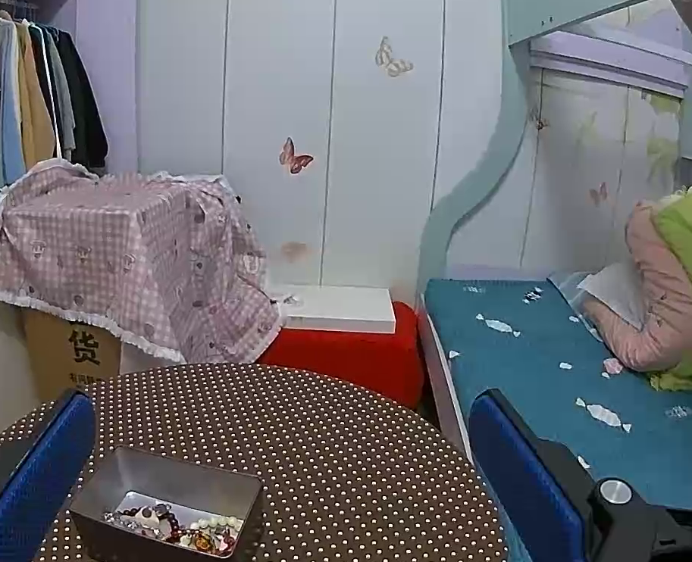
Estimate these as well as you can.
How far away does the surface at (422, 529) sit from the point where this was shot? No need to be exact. roughly 39 cm
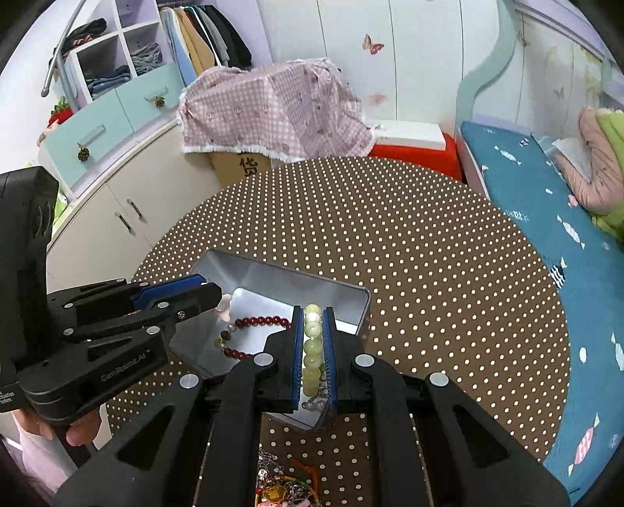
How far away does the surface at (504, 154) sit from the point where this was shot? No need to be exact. roughly 80 cm
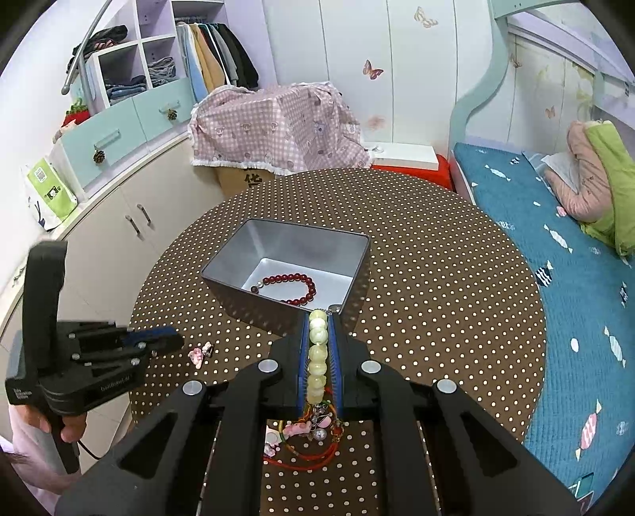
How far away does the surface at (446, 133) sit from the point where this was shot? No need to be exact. roughly 124 cm
